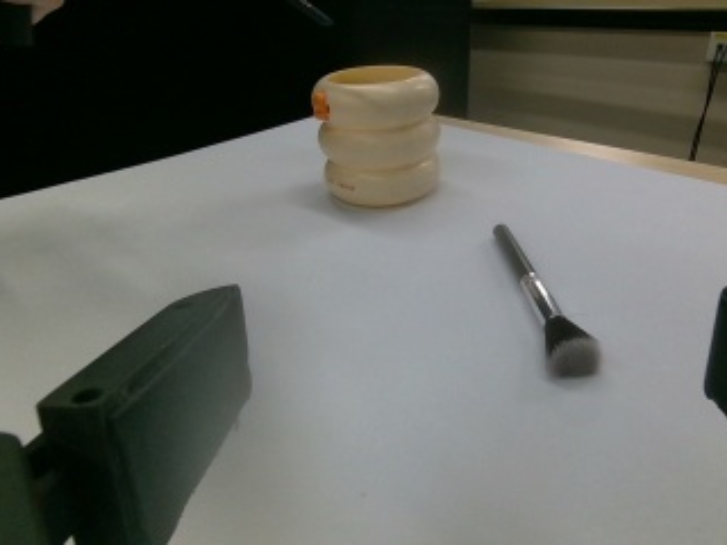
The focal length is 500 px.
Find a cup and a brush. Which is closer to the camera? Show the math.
Cup: at (375, 101), depth ≈ 36.4 cm
Brush: at (569, 344), depth ≈ 23.0 cm
Compare the depths: 23.0 < 36.4
Closer to the camera: brush
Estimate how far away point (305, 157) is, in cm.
53.8
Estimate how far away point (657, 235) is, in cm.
35.0
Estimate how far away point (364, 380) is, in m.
0.242
